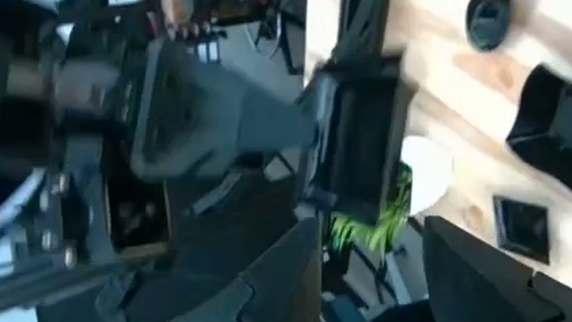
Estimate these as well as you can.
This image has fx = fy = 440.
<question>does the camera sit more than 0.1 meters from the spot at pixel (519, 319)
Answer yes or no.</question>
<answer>no</answer>
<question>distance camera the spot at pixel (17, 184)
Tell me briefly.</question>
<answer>Somewhere near 0.236 meters.</answer>
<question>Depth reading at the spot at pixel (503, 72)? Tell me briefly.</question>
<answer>0.397 meters, roughly.</answer>
